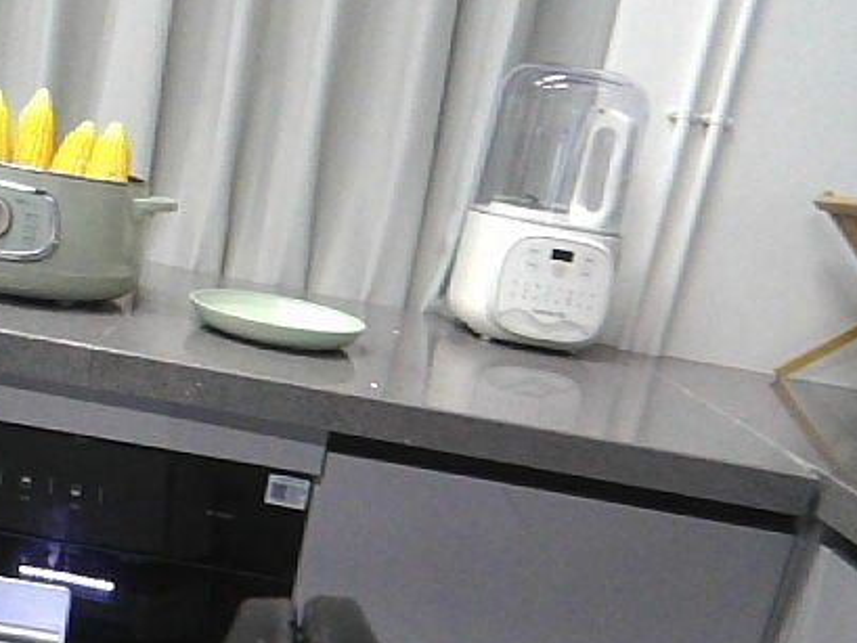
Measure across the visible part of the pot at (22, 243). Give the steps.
Real size ≈ 12.4 cm
Edges: (13, 294), (37, 171)
Size in the image = √((37 − 13)² + (294 − 171)²) = 125 px
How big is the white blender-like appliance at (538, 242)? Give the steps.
Real size ≈ 36.2 cm
Edges: (519, 343), (573, 68)
Size in the image = √((573 − 519)² + (343 − 68)²) = 280 px
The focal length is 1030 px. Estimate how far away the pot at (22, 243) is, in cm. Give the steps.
Distance from the camera = focal length × real size ÷ size in the image = 1030 × 12.4 ÷ 125 = 102.2 cm
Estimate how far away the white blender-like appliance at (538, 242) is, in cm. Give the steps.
Distance from the camera = focal length × real size ÷ size in the image = 1030 × 36.2 ÷ 280 = 133.2 cm
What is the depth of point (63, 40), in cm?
146.9
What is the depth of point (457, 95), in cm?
150.5
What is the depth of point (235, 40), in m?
1.456
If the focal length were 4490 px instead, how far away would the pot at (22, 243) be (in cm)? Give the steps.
Distance from the camera = focal length × real size ÷ size in the image = 4490 × 12.4 ÷ 125 = 445.4 cm
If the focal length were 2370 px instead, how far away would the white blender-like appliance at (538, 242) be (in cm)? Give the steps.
Distance from the camera = focal length × real size ÷ size in the image = 2370 × 36.2 ÷ 280 = 306.4 cm
